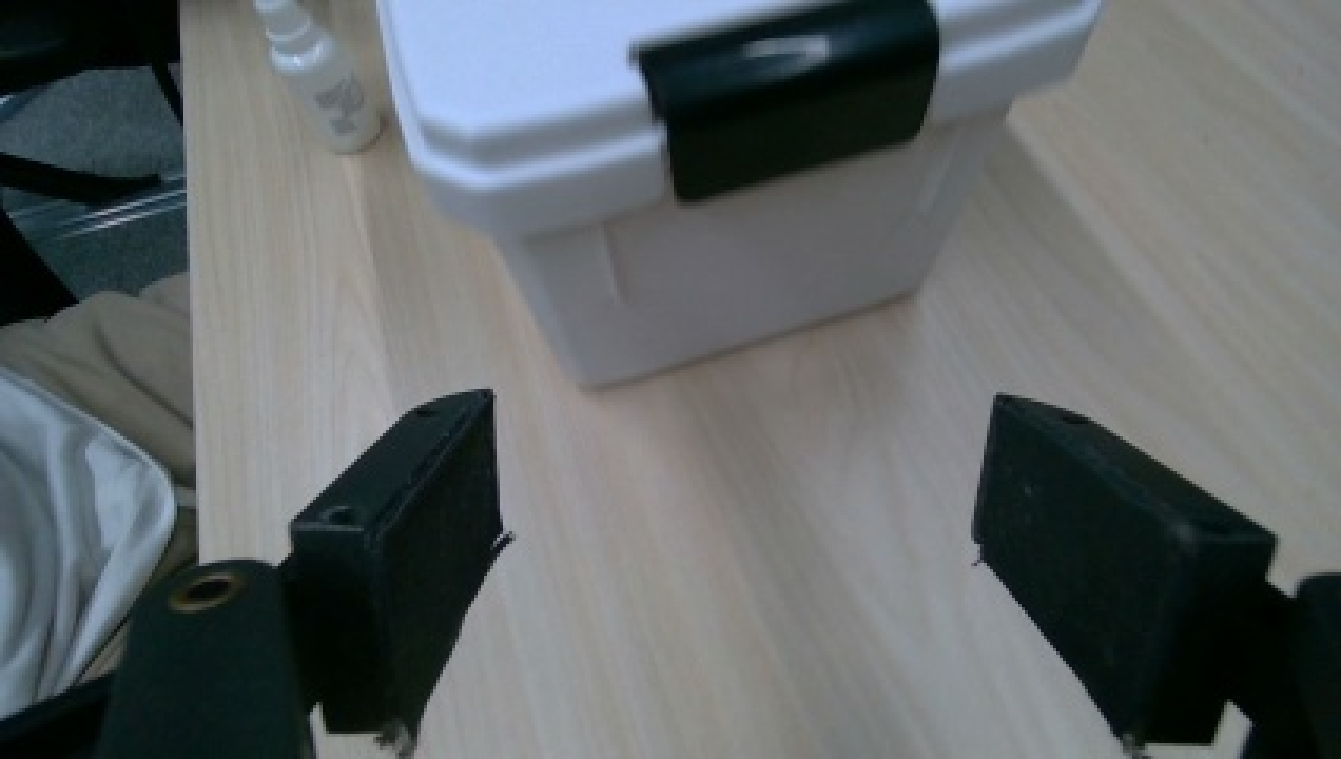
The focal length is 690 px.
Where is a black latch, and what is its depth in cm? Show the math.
Position in the image: (785, 93)
Endpoints: (666, 125), (937, 49)
Size in pixels = sqrt((937 - 666)^2 + (125 - 49)^2) = 281 px
Real size ≈ 6.4 cm
Depth = focal length * real size / size in pixels = 690 * 6.4 / 281 = 15.7 cm
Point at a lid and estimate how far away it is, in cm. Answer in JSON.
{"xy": [532, 128], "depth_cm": 14.9}
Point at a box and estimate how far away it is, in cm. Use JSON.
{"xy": [710, 156], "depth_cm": 15.8}
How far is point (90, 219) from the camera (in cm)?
121.4
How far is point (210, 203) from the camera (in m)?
0.340
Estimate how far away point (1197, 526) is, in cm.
6.4
